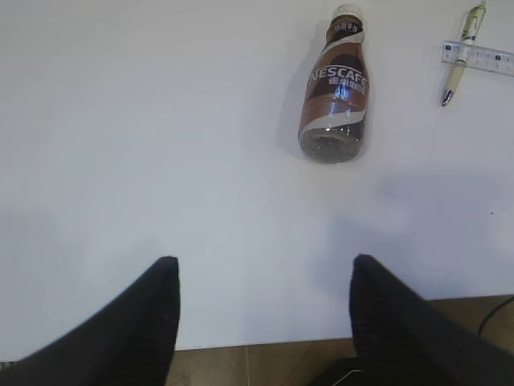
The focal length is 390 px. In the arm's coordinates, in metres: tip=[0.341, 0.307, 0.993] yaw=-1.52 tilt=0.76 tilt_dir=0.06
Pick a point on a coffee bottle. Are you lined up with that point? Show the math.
Coffee bottle: pixel (331, 132)
Where the gripper would land if lowered vertically: (263, 321)
Offset right in the picture ≈ 0.056 m
Offset up in the picture ≈ 0.146 m
Picture right, in the arm's axes = (cos(yaw), sin(yaw)) = (cos(-1.52), sin(-1.52)) = (0.051, -0.999)
Picture up, in the arm's axes = (-sin(yaw), cos(yaw)) = (0.999, 0.051)
Move = offset right * picture right + offset up * picture up = 0.056 * (0.051, -0.999) + 0.146 * (0.999, 0.051) = (0.149, -0.048) m
New position = tip + move = (0.341, 0.307) + (0.149, -0.048) = (0.490, 0.259) m
Distance to move = sqrt(0.149^2 + (-0.048)^2) = 0.157 m
Lined up (within 0.02 m)? 0.157 >= 0.02, so no
